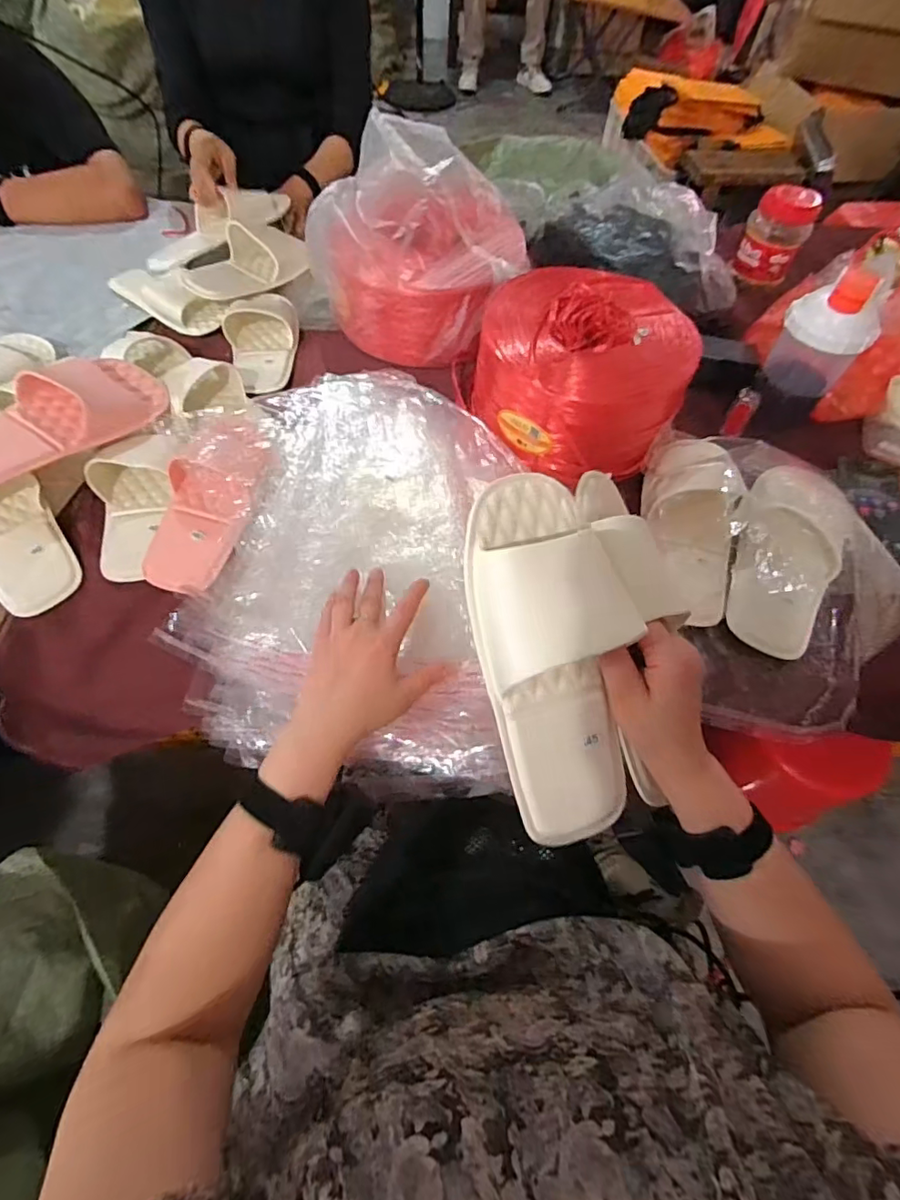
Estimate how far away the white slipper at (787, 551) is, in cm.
56.8
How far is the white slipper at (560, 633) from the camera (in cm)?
38.1
